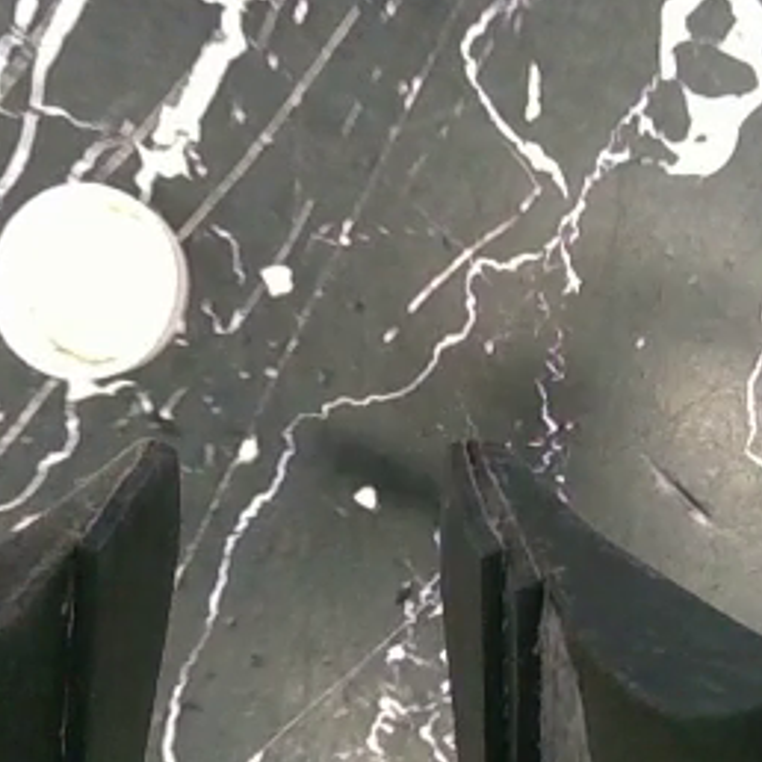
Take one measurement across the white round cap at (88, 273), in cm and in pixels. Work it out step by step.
Physical span ~ 4.1 cm
Edge pixels: (88, 184), (88, 379)
Apparent span = 379 - 184 = 195 px
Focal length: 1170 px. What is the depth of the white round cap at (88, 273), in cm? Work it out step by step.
Depth = focal length * physical span / apparent span = 1170 * 4.1 / 195 = 24.6 cm
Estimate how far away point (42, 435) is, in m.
0.252
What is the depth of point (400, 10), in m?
0.240
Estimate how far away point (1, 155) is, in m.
0.255
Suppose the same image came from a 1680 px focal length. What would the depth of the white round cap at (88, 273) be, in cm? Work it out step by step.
Depth = focal length * physical span / apparent span = 1680 * 4.1 / 195 = 35.3 cm
